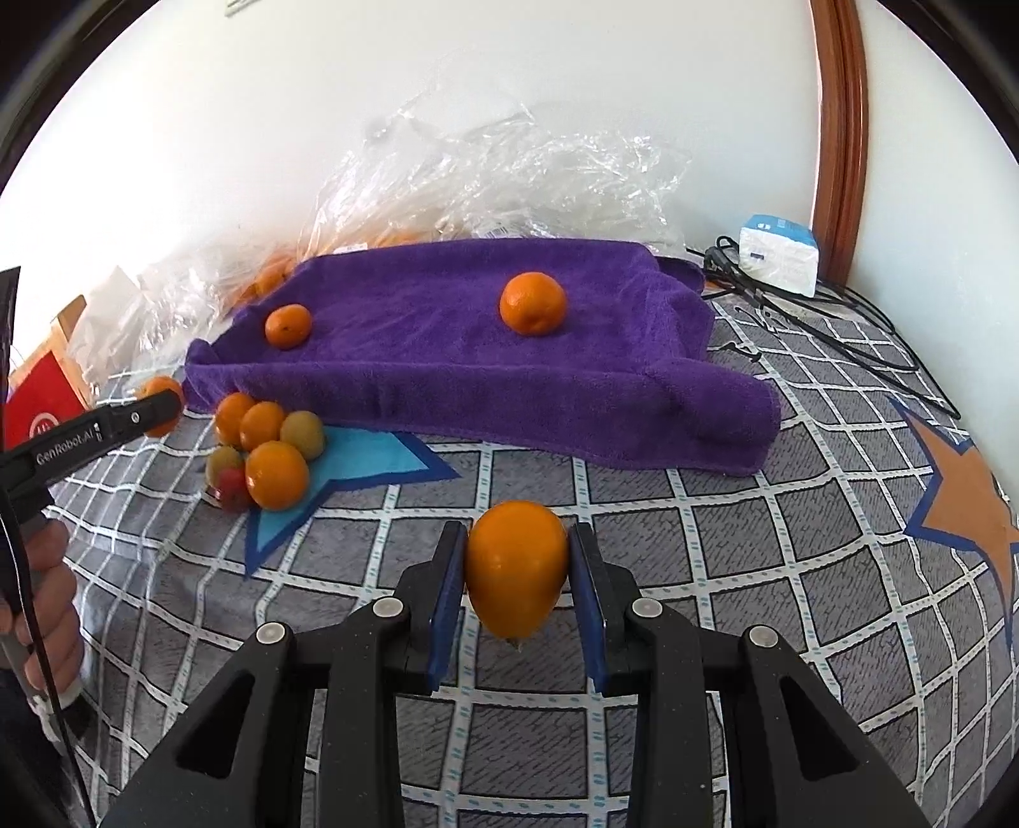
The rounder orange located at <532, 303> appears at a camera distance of 0.23 m.
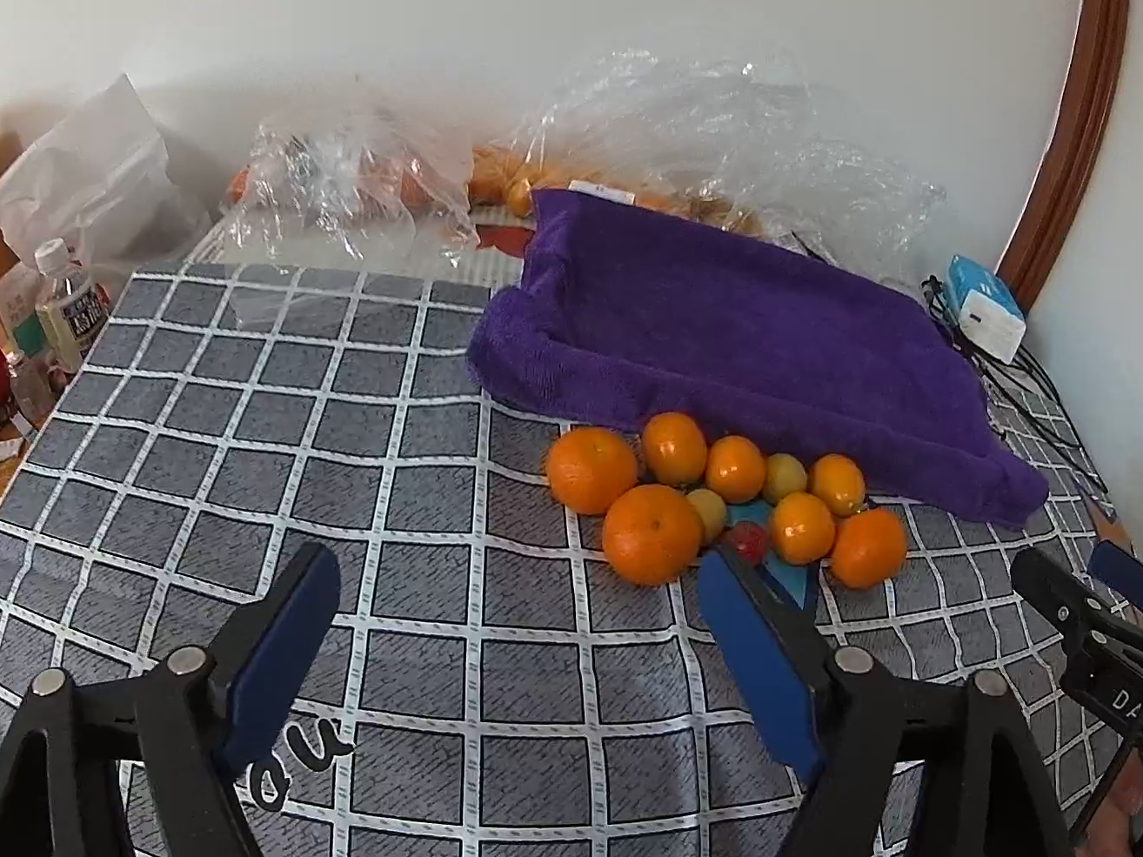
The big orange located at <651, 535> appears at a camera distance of 0.20 m.
